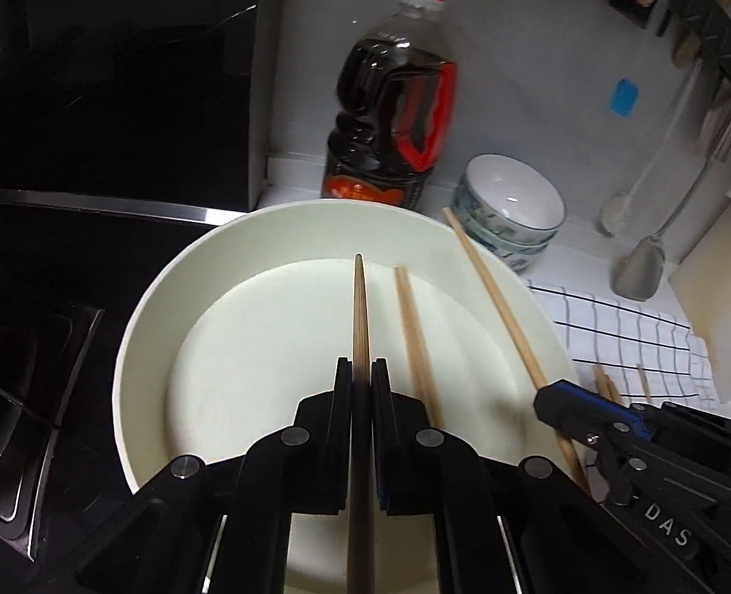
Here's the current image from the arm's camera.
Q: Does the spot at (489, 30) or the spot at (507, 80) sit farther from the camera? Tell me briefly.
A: Looks like the spot at (507, 80).
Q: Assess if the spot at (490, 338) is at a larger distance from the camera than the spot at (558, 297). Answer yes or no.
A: No.
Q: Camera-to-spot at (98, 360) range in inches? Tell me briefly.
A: Maybe 8.6 in.
